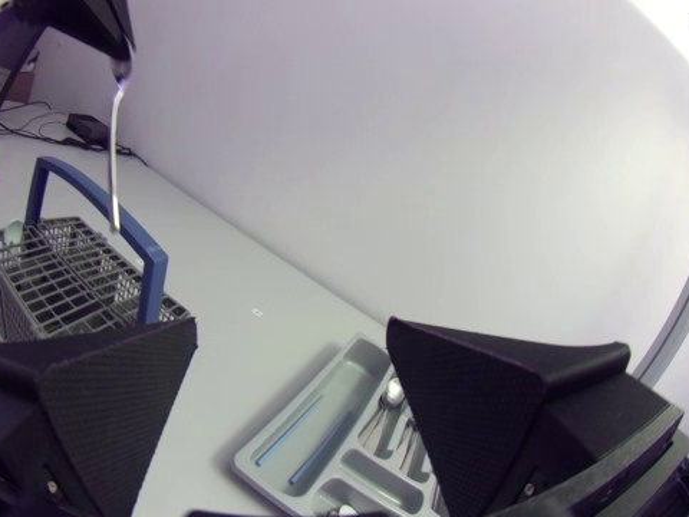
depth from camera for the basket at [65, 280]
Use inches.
8.8
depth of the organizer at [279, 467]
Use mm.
319
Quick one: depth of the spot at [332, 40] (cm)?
70.4
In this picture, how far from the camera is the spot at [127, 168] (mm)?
817
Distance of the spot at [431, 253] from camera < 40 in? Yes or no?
Yes.
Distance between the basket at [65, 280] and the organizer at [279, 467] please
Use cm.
30.8
